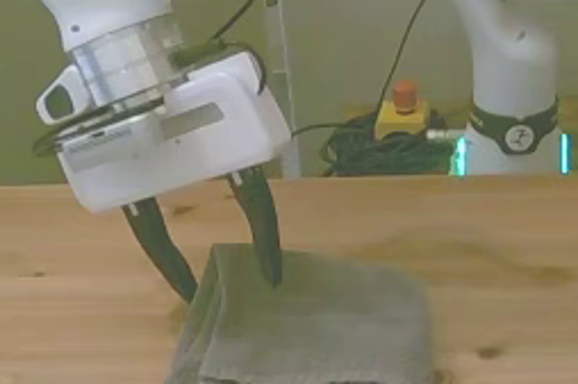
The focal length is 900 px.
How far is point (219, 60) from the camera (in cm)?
66.0
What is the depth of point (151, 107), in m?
0.673
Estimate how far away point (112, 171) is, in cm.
72.1
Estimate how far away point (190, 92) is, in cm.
66.3
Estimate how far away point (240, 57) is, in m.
0.653
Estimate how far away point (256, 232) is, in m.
0.703
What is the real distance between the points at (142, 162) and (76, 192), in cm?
7.6
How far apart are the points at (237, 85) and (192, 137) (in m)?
0.061
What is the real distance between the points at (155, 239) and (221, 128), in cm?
13.2
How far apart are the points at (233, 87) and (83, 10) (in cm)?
12.0
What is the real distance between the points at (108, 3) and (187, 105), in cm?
9.0
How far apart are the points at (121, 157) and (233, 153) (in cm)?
10.4
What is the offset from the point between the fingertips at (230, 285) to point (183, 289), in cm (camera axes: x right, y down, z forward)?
-4.1, 0.4, 0.8
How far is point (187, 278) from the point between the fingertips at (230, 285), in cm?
4.2
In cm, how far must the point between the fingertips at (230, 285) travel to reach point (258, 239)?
6.5
